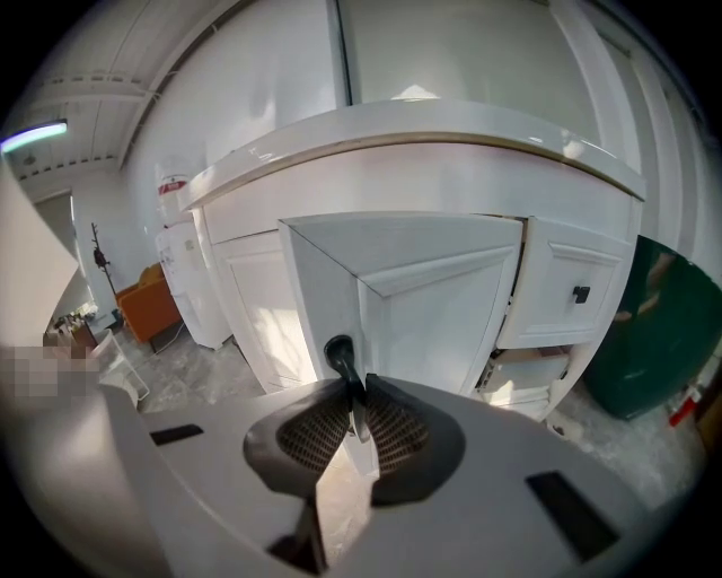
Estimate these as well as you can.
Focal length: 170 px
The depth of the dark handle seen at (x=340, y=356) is 10 cm.
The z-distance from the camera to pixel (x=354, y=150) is 18 cm.
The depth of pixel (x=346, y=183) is 20 cm.
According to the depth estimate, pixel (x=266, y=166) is 19 cm from the camera.
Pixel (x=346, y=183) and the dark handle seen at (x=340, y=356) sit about 20 cm from each other.
